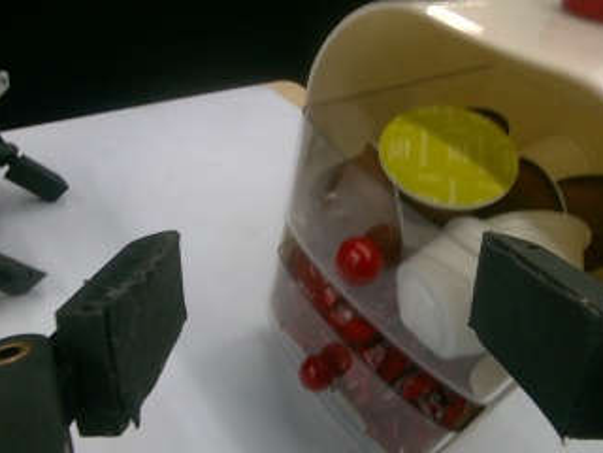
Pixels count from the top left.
Comparing pixel x=449, y=329 with the bottom drawer located at x=362, y=363, the nearer to the camera is pixel x=449, y=329.
Comparing pixel x=89, y=353 with pixel x=317, y=253, the nearer to the camera is pixel x=89, y=353.
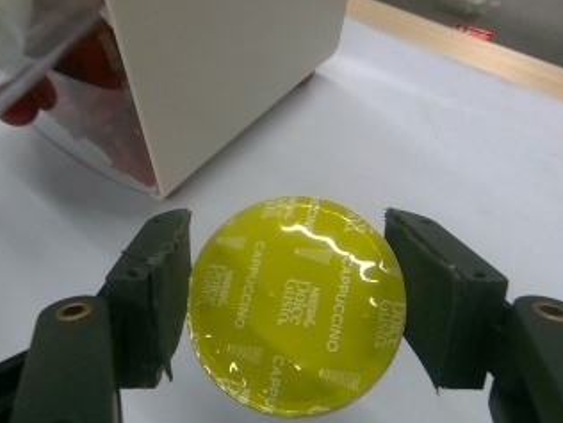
Comparing pixel x=309, y=241 with pixel x=560, y=161, the nearer to the camera is pixel x=309, y=241.
Comparing pixel x=118, y=24 with pixel x=451, y=159, the nearer to the camera is pixel x=118, y=24.
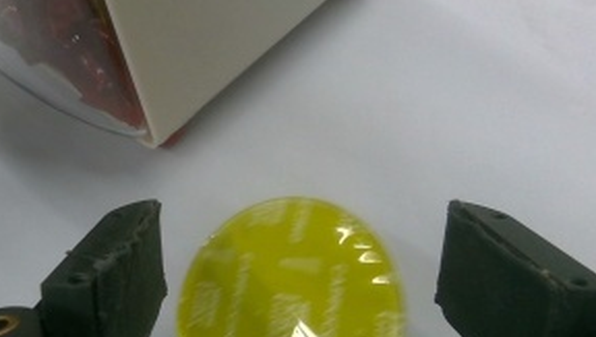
Comparing the yellow foil-topped capsule located at x=294, y=317 with pixel x=354, y=11, the nearer to the camera is the yellow foil-topped capsule located at x=294, y=317.
Comparing pixel x=241, y=234 with pixel x=425, y=77, the nearer to the camera is pixel x=241, y=234.
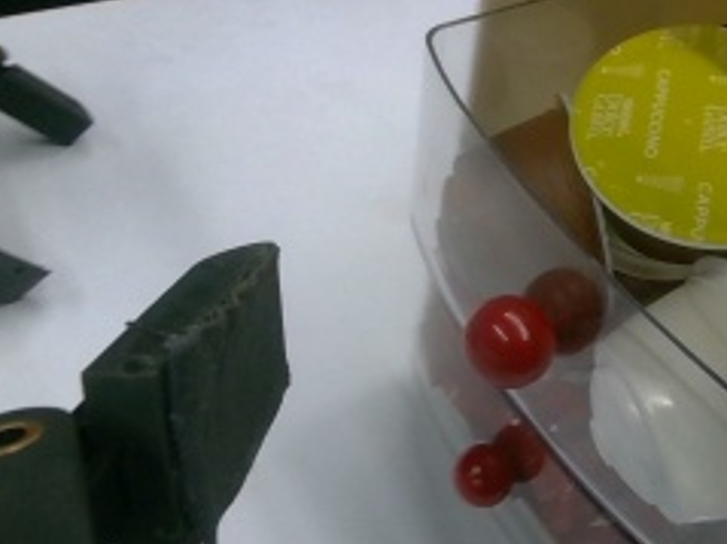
Comparing pixel x=503, y=506 with pixel x=311, y=129, the nearer to the camera is pixel x=503, y=506.
Comparing pixel x=138, y=16 with pixel x=98, y=147, the nearer to the camera is pixel x=98, y=147.
